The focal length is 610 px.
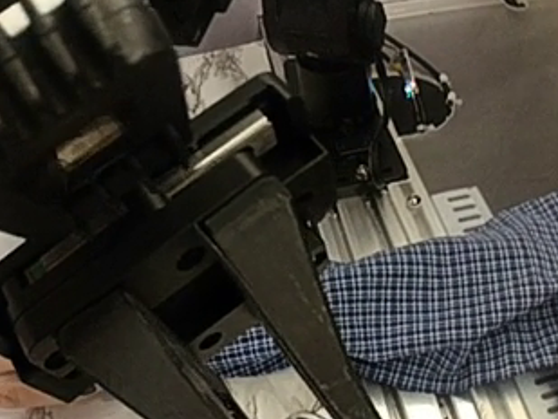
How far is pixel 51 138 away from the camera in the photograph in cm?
7.0

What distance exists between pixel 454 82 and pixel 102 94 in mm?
526

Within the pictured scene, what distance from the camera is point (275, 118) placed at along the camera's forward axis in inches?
6.14

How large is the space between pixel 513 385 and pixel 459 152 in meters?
0.212

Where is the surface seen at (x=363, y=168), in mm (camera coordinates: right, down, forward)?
(66, -31, 469)

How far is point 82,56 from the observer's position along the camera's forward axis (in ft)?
0.217

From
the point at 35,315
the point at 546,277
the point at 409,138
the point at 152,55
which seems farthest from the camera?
the point at 409,138

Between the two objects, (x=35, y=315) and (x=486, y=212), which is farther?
(x=486, y=212)

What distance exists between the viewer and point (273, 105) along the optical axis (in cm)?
15.5

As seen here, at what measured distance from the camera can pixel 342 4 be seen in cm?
40.9

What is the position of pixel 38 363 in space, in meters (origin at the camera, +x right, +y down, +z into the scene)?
(-0.056, 0.035, 0.131)

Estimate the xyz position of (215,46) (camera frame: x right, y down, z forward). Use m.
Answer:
(-0.075, -0.190, 0.693)

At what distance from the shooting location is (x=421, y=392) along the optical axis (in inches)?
13.62

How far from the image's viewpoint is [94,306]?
0.129 metres

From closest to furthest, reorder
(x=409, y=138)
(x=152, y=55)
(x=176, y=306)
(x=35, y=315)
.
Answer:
(x=152, y=55)
(x=35, y=315)
(x=176, y=306)
(x=409, y=138)

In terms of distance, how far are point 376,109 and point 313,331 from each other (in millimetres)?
389

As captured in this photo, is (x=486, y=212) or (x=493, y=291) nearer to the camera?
(x=493, y=291)

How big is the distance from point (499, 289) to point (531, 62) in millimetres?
324

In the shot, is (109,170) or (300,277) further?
(300,277)

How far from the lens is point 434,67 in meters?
0.571

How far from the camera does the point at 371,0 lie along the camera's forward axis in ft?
1.389

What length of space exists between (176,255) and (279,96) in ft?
0.158

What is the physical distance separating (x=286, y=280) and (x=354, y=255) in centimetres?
30.1
